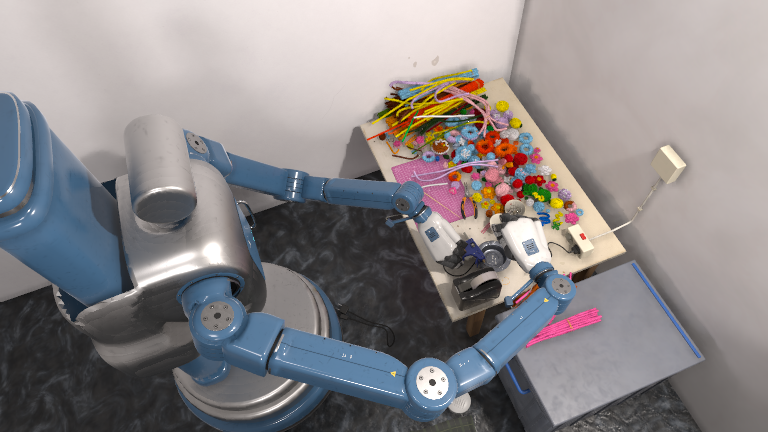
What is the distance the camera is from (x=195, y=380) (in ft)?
5.507

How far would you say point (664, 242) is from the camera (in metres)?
1.649

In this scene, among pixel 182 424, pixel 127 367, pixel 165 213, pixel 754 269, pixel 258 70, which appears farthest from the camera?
pixel 182 424

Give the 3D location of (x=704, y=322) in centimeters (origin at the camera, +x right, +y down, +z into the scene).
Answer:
(97.5, 32.4, 159.9)

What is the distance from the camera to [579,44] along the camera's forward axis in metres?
1.714

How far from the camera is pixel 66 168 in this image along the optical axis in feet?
3.261

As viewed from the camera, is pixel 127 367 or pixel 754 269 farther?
pixel 754 269

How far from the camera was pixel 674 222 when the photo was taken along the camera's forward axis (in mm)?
1571

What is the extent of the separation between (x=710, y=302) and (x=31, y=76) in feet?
6.748

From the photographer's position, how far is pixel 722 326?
152.8 cm

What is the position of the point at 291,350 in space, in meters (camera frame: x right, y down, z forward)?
(-0.193, 0.281, 1.097)

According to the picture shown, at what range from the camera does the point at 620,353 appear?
1585mm

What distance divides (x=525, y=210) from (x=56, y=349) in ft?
6.262

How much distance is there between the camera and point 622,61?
1.543 metres

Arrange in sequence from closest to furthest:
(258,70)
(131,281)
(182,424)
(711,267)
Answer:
(131,281)
(711,267)
(258,70)
(182,424)

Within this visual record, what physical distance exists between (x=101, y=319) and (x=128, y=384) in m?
1.087

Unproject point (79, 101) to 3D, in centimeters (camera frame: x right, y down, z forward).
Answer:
(-92.8, -34.9, 160.2)

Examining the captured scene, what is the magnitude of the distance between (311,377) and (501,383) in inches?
41.79

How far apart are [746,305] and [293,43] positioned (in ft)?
5.024

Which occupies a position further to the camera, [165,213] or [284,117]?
[284,117]

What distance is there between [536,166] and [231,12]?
45.69 inches

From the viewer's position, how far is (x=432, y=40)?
193.0 centimetres
